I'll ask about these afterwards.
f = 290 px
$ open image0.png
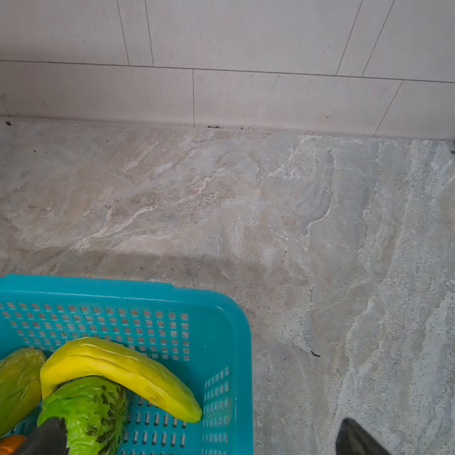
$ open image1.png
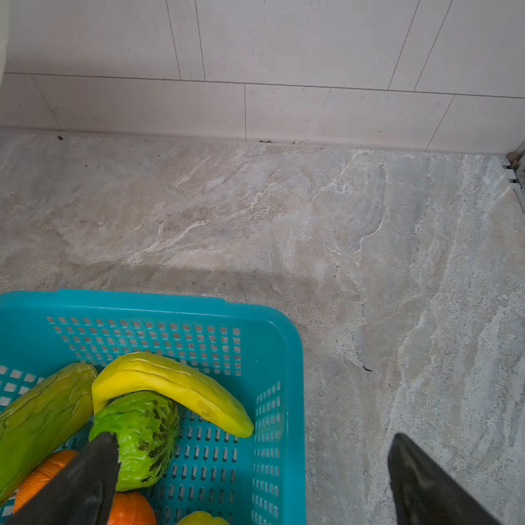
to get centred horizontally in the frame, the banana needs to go right.
